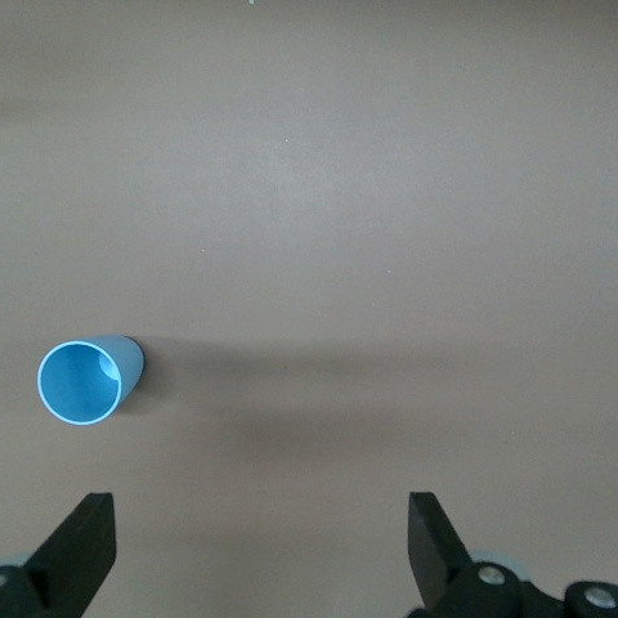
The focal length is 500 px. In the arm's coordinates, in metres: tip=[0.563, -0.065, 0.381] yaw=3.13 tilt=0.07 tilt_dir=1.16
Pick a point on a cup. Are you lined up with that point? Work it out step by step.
Cup: pixel (86, 376)
Going straight down, the gripper lands at: (295, 318)
Offset right in the picture ≈ -0.224 m
Offset up in the picture ≈ -0.057 m
Picture right, in the arm's axes = (cos(yaw), sin(yaw)) = (cos(3.13), sin(3.13)) = (-1.000, 0.012)
Picture up, in the arm's axes = (-sin(yaw), cos(yaw)) = (-0.012, -1.000)
Move = offset right × picture right + offset up × picture up = -0.224 × (-1.000, 0.012) + (-0.057) × (-0.012, -1.000) = (0.225, 0.054) m
Goal = tip + move = (0.563, -0.065) + (0.225, 0.054) = (0.788, -0.011) m
Length of the move = √(0.225² + 0.054²) = 0.231 m
Lined up (within 0.02 m)? 0.231 ≥ 0.02, so no
